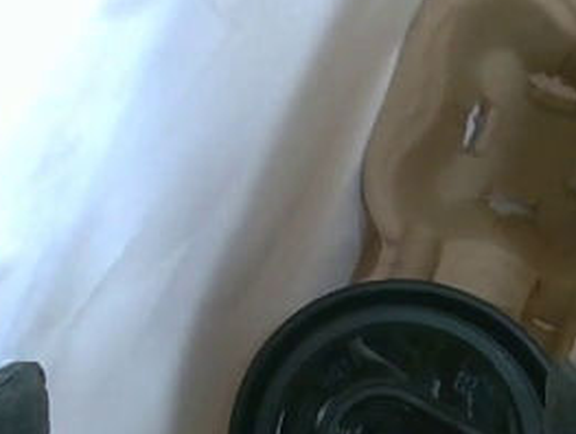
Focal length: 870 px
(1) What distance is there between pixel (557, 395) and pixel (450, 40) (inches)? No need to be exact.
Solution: They're about 6 in apart.
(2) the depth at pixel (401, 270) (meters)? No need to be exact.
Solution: 0.27 m from the camera.
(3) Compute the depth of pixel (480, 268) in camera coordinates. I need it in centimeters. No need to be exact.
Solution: That's 28 cm.
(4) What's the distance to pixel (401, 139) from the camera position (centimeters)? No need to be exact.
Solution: Pixel (401, 139) sits about 28 cm away.
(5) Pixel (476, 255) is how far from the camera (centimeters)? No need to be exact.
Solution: Around 28 cm.
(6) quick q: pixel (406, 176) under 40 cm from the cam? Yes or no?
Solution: Yes.
